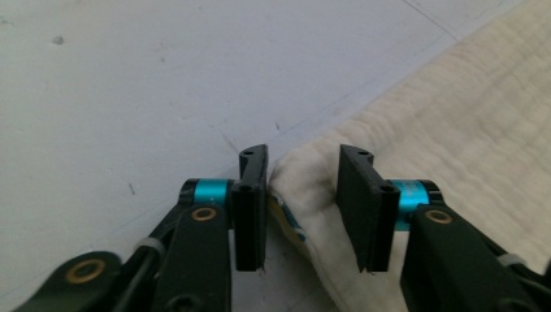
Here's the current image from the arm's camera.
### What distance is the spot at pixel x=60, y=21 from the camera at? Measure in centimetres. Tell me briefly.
Along the camera's viewing axis, the spot at pixel x=60, y=21 is 15.9 cm out.

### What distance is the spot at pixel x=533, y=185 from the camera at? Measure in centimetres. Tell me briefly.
Along the camera's viewing axis, the spot at pixel x=533, y=185 is 12.1 cm out.

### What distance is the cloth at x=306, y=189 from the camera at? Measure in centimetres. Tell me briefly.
Along the camera's viewing axis, the cloth at x=306, y=189 is 9.2 cm out.

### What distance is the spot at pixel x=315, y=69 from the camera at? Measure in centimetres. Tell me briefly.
Along the camera's viewing axis, the spot at pixel x=315, y=69 is 14.8 cm out.

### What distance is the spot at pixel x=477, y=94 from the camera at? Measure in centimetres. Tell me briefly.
Along the camera's viewing axis, the spot at pixel x=477, y=94 is 14.4 cm out.

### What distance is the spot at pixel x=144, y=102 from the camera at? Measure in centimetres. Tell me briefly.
Along the camera's viewing axis, the spot at pixel x=144, y=102 is 13.4 cm out.

